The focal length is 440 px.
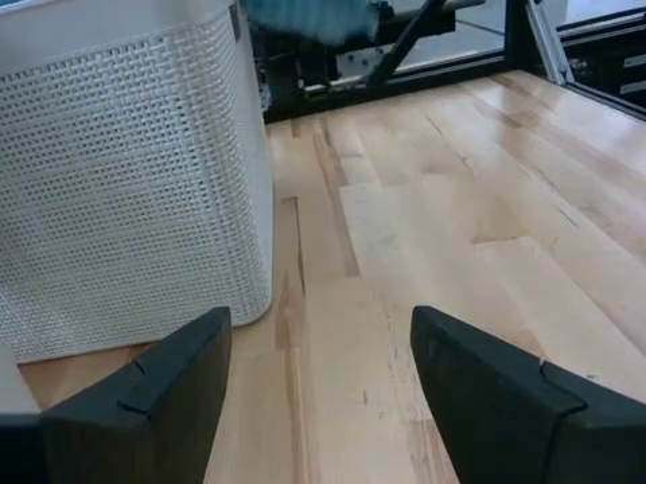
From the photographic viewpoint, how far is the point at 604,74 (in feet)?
2.388

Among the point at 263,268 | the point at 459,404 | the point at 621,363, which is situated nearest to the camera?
the point at 459,404

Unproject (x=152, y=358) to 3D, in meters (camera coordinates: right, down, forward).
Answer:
(-0.030, 0.020, 0.073)

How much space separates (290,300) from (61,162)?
17.8cm

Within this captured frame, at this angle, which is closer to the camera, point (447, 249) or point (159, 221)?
point (159, 221)

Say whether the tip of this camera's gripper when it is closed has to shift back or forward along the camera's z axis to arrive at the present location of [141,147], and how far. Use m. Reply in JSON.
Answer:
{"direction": "forward", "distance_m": 0.127}

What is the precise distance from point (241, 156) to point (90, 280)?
5.25 inches

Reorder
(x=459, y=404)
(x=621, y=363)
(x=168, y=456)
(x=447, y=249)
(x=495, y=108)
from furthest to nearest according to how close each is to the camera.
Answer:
(x=495, y=108)
(x=447, y=249)
(x=621, y=363)
(x=459, y=404)
(x=168, y=456)

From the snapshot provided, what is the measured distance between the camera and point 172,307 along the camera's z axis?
0.991 feet

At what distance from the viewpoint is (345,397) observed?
0.814ft

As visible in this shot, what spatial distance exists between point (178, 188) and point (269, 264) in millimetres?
114

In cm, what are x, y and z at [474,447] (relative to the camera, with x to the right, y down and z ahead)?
(2.7, 3.7, 8.0)

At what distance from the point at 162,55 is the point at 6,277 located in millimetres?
187

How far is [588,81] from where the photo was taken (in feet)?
2.390

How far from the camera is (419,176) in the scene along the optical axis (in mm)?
462

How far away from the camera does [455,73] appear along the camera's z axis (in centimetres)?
70.8

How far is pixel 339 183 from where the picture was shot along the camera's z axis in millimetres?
482

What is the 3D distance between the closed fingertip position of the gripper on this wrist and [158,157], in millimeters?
176

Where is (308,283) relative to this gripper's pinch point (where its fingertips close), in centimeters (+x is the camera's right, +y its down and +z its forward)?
(-1.2, 1.2, 23.1)

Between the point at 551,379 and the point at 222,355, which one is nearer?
the point at 551,379

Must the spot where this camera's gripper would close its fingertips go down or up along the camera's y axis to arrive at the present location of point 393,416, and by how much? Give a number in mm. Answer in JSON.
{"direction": "down", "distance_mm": 72}

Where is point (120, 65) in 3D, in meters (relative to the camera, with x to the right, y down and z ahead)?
(-0.103, -0.090, 0.213)

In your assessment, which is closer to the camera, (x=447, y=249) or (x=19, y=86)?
(x=19, y=86)

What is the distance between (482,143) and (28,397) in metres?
0.487

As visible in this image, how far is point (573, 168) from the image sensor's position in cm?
42.5

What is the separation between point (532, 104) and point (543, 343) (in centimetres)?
42.4

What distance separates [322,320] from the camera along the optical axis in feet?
0.995
